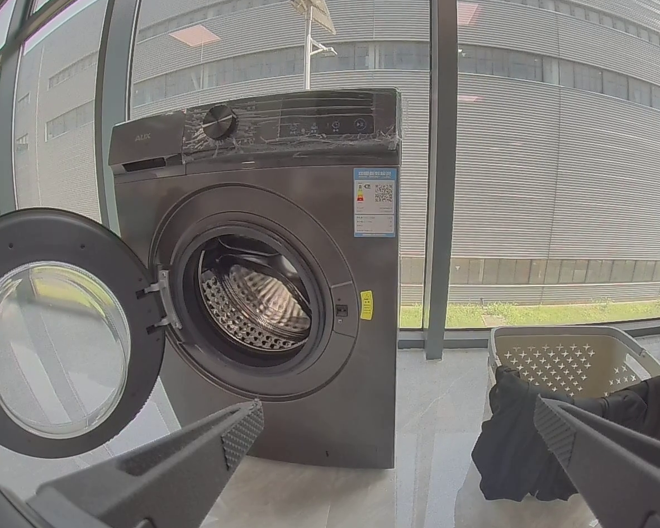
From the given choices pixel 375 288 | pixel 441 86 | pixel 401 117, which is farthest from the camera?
pixel 441 86

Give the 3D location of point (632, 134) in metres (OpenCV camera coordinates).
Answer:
(1.258, -0.572, 0.743)

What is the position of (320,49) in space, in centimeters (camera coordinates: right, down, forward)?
(-7.0, -81.9, 96.8)

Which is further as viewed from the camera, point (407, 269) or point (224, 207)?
point (407, 269)

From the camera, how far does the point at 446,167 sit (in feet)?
2.823

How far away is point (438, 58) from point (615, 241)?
3.595ft

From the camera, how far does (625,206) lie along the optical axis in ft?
2.762

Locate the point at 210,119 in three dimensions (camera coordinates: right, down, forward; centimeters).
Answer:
(-20.8, -23.8, 45.4)

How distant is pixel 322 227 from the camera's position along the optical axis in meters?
0.474

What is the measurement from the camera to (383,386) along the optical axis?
54.3 cm

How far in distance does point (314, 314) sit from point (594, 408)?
1.766 ft

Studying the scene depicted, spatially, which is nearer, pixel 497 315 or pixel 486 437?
pixel 486 437

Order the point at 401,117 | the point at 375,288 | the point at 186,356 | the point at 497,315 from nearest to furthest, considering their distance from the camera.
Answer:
the point at 401,117 < the point at 375,288 < the point at 186,356 < the point at 497,315

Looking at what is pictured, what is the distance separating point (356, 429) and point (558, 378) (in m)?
0.542

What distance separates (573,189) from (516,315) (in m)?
0.609

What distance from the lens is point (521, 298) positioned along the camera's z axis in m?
1.073

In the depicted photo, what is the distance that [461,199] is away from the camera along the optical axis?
101.7 cm

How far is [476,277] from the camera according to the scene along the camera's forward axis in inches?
43.05

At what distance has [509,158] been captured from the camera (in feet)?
3.041

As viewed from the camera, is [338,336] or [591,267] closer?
[338,336]

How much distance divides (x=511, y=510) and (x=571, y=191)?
3.745 ft

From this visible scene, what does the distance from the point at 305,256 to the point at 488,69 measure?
39.01 inches

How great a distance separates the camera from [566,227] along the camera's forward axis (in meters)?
0.940
